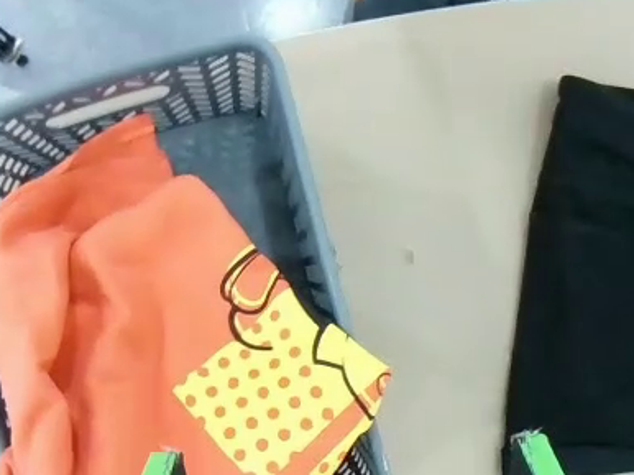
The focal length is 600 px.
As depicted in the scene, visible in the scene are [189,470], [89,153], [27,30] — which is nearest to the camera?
[189,470]

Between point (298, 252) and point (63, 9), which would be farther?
point (63, 9)

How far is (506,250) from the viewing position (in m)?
0.456

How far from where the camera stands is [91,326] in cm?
30.0

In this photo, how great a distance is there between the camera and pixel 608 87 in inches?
16.74

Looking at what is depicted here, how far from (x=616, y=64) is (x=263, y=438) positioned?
43.2cm

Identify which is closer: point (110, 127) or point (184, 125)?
point (110, 127)

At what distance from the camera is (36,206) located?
1.080ft

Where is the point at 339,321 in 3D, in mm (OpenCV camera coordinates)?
(12, 46, 323)

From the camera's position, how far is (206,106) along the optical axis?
41.2 centimetres

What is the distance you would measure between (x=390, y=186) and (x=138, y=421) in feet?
0.856

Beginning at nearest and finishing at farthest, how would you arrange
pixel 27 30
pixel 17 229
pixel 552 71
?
pixel 17 229, pixel 552 71, pixel 27 30

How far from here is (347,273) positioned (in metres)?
0.448

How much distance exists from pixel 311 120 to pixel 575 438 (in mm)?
330

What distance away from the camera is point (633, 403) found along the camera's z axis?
0.424 meters

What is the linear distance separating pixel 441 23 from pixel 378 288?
22.2cm

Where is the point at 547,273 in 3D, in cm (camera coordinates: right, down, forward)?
(17.9, 2.7, 43.8)

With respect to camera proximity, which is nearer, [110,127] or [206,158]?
[110,127]

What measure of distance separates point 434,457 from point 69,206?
0.330 m

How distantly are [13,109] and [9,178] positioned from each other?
104mm

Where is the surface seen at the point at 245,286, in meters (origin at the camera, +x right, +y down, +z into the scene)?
(-0.040, 0.028, 0.334)

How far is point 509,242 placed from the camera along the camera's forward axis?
457 millimetres

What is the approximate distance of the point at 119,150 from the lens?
1.226 ft
